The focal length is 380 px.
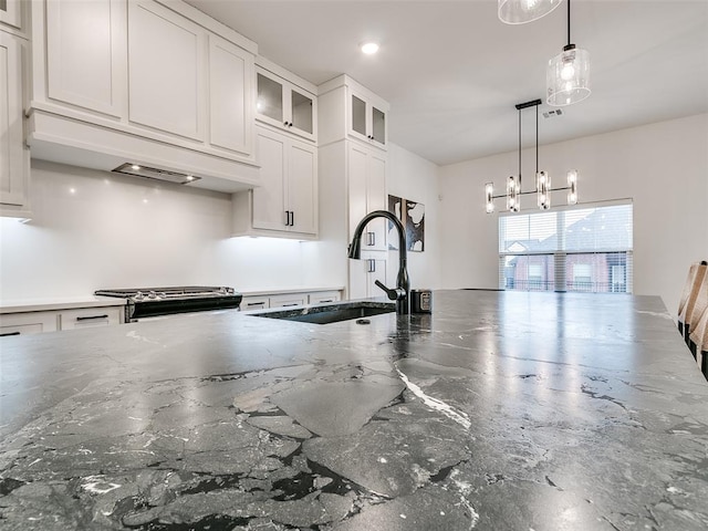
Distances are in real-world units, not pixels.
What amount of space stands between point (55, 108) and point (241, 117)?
122 centimetres

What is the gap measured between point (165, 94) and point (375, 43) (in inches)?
63.6

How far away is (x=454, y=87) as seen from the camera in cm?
366

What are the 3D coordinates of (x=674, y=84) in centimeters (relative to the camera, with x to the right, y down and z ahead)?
(301, -170, 356)

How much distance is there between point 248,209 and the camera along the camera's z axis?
323 cm

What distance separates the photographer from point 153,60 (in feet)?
7.89

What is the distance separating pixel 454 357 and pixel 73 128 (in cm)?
242

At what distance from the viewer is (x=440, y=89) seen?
3.68 metres

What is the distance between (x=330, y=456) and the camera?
1.07 ft

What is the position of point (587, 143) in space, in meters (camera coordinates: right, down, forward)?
(3.05, -1.59, 4.93)

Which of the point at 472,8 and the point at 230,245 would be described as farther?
the point at 230,245

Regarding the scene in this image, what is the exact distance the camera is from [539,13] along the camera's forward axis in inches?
63.7

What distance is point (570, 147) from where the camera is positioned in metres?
5.05

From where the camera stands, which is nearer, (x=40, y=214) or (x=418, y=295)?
(x=418, y=295)

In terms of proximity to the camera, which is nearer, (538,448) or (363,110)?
(538,448)

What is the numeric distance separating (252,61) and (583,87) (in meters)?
2.36

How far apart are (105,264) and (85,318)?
0.72m

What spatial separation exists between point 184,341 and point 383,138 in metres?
3.60

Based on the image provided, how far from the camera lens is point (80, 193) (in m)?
2.55

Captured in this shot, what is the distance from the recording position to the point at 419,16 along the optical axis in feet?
8.71

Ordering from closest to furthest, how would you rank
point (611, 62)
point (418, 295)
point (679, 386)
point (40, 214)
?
point (679, 386) → point (418, 295) → point (40, 214) → point (611, 62)

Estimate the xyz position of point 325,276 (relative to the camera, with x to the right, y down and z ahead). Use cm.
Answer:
(-28, 10, 377)

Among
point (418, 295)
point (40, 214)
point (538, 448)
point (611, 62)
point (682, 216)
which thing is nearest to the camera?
point (538, 448)
